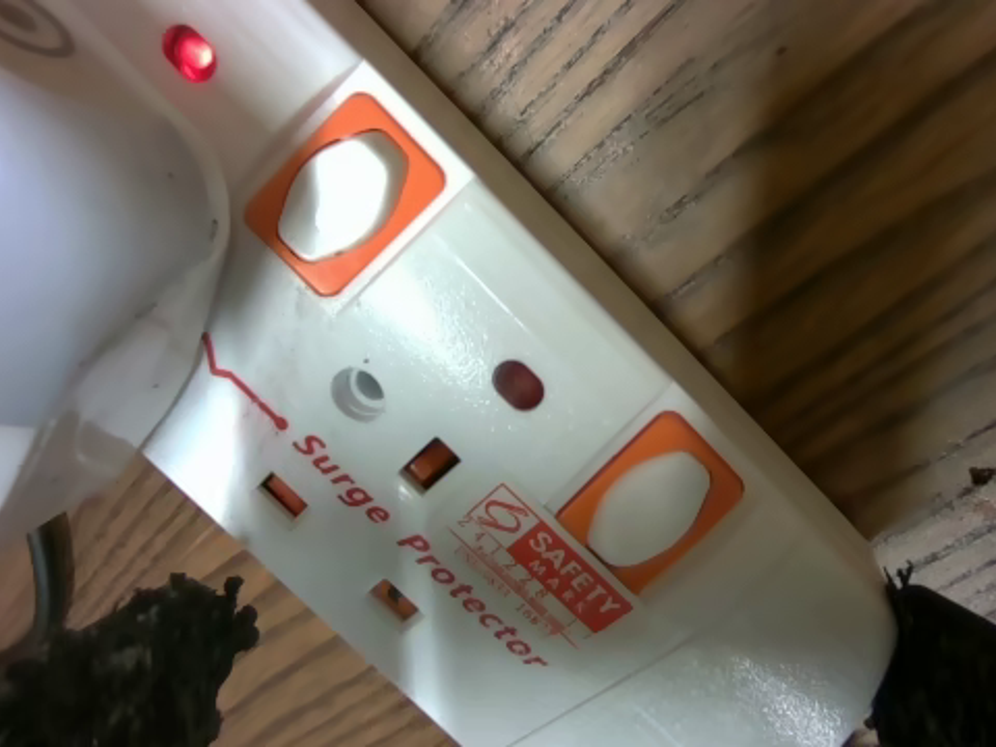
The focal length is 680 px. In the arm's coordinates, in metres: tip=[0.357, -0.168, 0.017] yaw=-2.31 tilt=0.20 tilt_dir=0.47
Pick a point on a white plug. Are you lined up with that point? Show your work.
White plug: pixel (3, 270)
Spot straight below the gripper: (557, 617)
Error right in the picture ≈ -0.042 m
Error up in the picture ≈ 0.054 m
Picture right, in the arm's axes = (cos(yaw), sin(yaw)) = (cos(-2.31), sin(-2.31)) = (-0.674, -0.739)
Picture up, in the arm's axes = (-sin(yaw), cos(yaw)) = (0.739, -0.674)
Move = error right * picture right + error up * picture up = -0.042 * (-0.674, -0.739) + 0.054 * (0.739, -0.674) = (0.068, -0.005) m
Goal = tip + move = (0.357, -0.168) + (0.068, -0.005) = (0.425, -0.173) m
Distance to move = sqrt(0.068^2 + (-0.005)^2) = 0.068 m
Lined up (within 0.02 m)? 0.068 >= 0.02, so no
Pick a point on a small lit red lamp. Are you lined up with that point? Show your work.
Small lit red lamp: pixel (191, 52)
Spot straight below the gripper: (557, 617)
Error right in the picture ≈ -0.045 m
Error up in the picture ≈ 0.074 m
Picture right, in the arm's axes = (cos(yaw), sin(yaw)) = (cos(-2.31), sin(-2.31)) = (-0.674, -0.739)
Picture up, in the arm's axes = (-sin(yaw), cos(yaw)) = (0.739, -0.674)
Move = error right * picture right + error up * picture up = -0.045 * (-0.674, -0.739) + 0.074 * (0.739, -0.674) = (0.085, -0.017) m
Goal = tip + move = (0.357, -0.168) + (0.085, -0.017) = (0.442, -0.185) m
Distance to move = sqrt(0.085^2 + (-0.017)^2) = 0.087 m
Lined up (within 0.02 m)? 0.087 >= 0.02, so no
